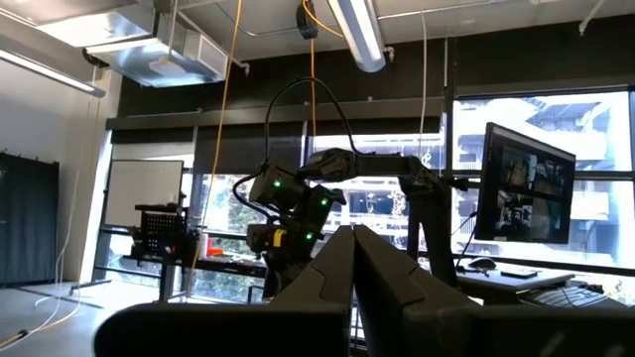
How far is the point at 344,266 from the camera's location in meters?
0.074

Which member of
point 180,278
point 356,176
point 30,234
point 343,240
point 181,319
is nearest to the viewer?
point 181,319

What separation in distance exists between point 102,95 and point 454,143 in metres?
3.917

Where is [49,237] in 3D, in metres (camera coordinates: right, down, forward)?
(-3.085, 0.632, 3.615)

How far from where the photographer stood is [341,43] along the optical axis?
3159 millimetres

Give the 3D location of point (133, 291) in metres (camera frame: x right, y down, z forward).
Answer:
(-2.068, 1.208, 3.526)

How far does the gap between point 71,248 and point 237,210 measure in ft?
6.703

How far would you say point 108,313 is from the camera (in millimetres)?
2898

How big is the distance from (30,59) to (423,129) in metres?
3.719

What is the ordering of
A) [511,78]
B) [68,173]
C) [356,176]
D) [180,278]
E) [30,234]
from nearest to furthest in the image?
[356,176] < [511,78] < [180,278] < [30,234] < [68,173]

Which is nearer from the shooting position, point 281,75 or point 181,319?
point 181,319

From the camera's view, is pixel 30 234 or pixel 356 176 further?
pixel 30 234

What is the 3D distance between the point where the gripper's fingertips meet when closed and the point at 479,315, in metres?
0.074

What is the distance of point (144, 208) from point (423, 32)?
9.150ft

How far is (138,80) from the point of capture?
3.493 meters

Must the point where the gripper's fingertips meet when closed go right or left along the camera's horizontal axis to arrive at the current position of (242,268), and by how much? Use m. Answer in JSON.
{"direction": "left", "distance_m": 0.539}

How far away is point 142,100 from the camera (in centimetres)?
388.7

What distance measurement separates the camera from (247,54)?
11.305 ft

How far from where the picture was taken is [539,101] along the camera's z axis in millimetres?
2782

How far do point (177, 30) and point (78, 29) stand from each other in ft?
2.647

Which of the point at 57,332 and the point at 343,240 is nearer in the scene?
the point at 343,240

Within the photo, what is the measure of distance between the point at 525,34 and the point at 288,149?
2.396 meters

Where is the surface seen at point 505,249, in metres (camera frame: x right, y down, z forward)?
(1.590, 0.579, 2.737)

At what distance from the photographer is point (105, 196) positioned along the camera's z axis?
133.09 inches

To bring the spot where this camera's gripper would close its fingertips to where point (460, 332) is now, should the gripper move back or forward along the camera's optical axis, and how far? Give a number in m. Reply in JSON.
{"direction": "back", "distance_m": 0.070}

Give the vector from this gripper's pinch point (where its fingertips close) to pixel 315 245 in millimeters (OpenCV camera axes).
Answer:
(-19, 84, 411)

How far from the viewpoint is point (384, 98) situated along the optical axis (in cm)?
309.2
